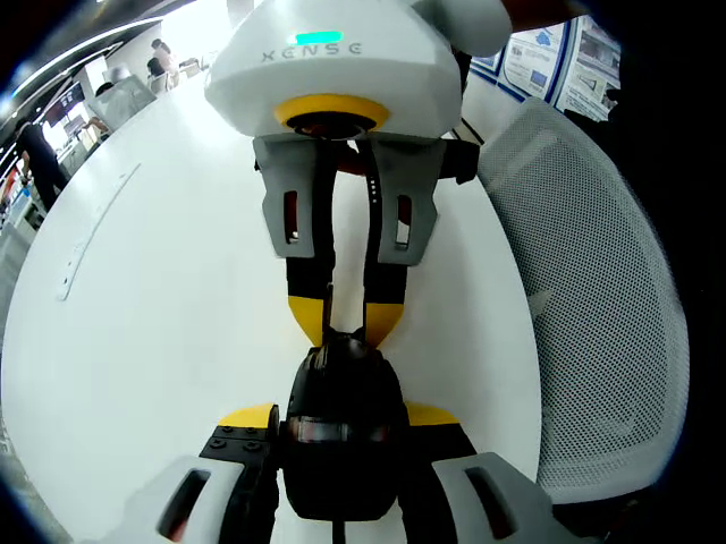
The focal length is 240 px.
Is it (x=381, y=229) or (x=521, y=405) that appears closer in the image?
(x=381, y=229)

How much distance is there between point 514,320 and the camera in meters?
0.17

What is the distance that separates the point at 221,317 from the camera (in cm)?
17.0

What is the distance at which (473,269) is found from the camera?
19.6cm

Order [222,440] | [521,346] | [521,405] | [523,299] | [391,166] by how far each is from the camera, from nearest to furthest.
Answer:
[222,440] < [391,166] < [521,405] < [521,346] < [523,299]

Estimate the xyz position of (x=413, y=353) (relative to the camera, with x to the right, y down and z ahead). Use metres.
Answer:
(0.046, 0.047, 0.163)

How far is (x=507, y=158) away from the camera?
0.24 meters

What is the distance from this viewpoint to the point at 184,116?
1.312ft

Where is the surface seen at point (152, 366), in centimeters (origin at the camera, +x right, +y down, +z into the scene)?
(-16.9, 6.8, 14.6)

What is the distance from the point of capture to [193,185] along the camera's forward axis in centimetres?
24.6

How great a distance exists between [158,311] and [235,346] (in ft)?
0.31

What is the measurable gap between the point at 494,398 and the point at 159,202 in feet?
1.41

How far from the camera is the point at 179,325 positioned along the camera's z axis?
16.5cm

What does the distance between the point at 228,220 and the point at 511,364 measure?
293mm

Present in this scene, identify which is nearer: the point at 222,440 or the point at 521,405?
the point at 222,440

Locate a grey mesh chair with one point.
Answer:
(601, 285)

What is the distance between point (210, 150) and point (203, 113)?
260mm

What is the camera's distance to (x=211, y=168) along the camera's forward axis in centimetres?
26.1
